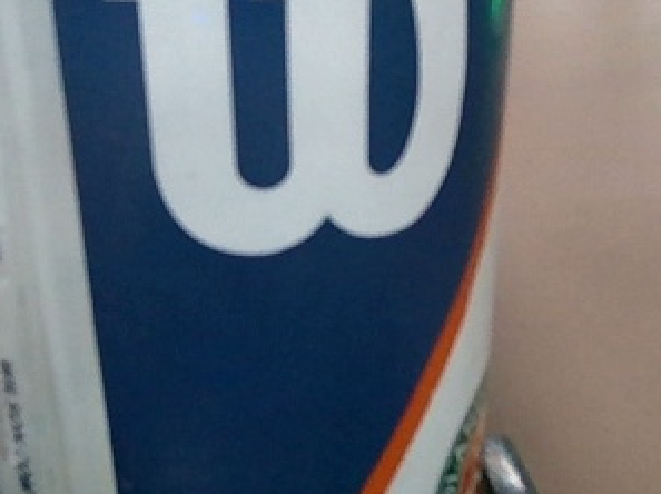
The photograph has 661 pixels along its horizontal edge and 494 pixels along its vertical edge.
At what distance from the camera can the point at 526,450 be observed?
30.1cm

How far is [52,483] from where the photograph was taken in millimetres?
107

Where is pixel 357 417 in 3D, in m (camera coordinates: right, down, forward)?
(0.003, 0.020, 0.106)

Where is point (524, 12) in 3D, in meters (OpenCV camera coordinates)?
(0.209, -0.255, 0.920)

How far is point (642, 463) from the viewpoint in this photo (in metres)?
0.289

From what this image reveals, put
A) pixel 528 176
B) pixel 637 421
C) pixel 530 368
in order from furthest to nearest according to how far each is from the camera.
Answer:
pixel 528 176, pixel 530 368, pixel 637 421

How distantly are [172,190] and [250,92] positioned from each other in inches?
0.51

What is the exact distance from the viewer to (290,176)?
0.090 metres

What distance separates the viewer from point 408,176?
9.6cm

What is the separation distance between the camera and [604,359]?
343mm

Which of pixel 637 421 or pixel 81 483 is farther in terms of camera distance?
pixel 637 421

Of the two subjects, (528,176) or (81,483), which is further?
(528,176)

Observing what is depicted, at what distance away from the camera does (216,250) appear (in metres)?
0.092

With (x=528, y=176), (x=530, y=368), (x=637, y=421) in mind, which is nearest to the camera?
(x=637, y=421)

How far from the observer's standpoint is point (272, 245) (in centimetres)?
9.3

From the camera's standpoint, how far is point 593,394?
1.062 feet

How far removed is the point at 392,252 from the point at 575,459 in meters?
0.220

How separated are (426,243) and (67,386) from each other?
44mm

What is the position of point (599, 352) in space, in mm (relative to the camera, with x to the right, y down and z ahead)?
(106, 41, 348)

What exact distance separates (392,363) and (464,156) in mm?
26

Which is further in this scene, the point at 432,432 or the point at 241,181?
the point at 432,432

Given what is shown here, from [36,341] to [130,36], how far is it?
3.8 cm

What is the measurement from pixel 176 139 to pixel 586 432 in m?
0.254
